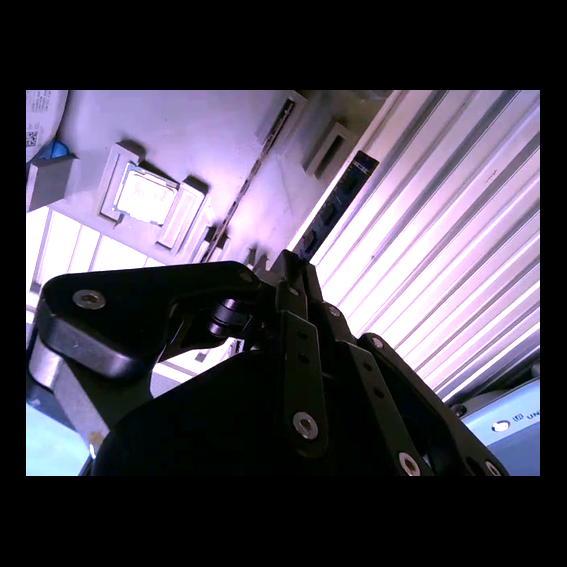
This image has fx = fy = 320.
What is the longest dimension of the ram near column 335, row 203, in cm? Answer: About 5.4 cm.
